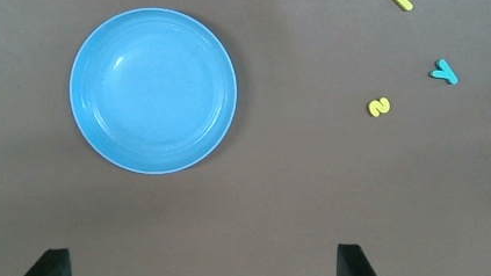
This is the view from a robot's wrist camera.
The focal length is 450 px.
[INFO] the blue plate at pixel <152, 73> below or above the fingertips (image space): above
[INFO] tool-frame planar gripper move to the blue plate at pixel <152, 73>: 9.0 cm left, 4.2 cm up
